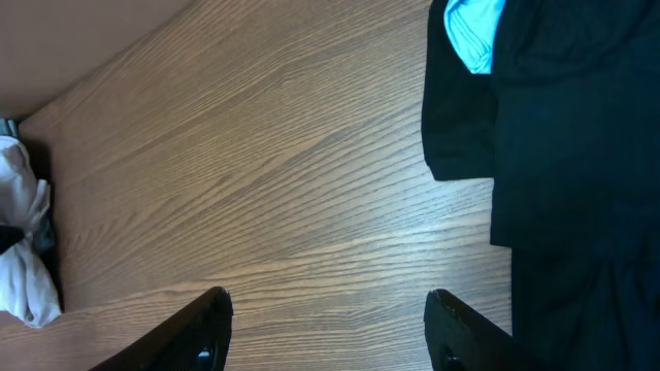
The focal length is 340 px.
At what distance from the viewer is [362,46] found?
0.36 m

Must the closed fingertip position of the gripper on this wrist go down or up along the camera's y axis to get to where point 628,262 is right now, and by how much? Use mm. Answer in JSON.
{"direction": "down", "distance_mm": 25}

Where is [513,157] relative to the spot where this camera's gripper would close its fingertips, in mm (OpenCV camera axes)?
(157, -58, 186)

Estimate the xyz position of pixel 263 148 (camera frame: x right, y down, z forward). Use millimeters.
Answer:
(-78, -43, 412)

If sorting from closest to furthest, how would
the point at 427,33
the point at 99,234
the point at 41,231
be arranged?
the point at 427,33 < the point at 99,234 < the point at 41,231

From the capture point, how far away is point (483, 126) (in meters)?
0.29

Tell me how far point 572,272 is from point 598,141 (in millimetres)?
107

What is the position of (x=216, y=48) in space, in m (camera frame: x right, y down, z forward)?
(-0.149, -0.182, 0.448)

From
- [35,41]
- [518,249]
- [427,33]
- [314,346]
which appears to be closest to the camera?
[518,249]

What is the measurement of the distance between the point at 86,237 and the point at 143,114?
0.24m

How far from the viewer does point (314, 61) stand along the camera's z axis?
386 millimetres

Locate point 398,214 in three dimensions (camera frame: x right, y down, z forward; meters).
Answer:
(0.073, 0.031, 0.342)

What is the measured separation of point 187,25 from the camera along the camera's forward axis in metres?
0.47

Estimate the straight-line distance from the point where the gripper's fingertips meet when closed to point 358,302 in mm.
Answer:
280

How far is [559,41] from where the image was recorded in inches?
10.53

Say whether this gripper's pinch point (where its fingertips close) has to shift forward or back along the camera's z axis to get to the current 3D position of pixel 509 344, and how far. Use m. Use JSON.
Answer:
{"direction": "back", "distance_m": 0.033}

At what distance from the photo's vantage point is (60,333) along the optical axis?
57.4 cm

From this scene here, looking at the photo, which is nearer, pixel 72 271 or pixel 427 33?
pixel 427 33

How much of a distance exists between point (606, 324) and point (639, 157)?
131 mm

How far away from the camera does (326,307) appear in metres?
0.37

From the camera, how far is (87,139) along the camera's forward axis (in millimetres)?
558

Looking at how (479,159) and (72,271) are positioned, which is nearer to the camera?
(479,159)

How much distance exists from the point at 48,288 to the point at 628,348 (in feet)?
2.49

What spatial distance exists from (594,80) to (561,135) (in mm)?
46

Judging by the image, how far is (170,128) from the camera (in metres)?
0.48

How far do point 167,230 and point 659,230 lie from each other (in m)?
0.53

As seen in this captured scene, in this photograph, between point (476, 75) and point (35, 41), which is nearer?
point (476, 75)
